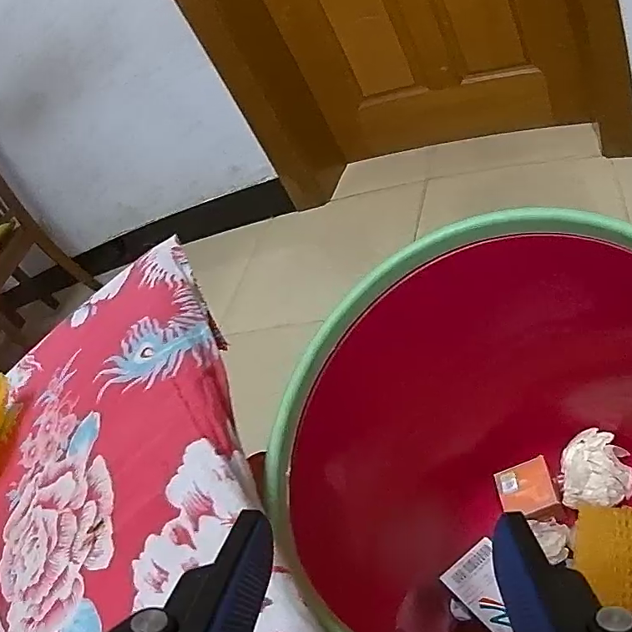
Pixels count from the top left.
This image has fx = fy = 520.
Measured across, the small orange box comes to 45 millimeters.
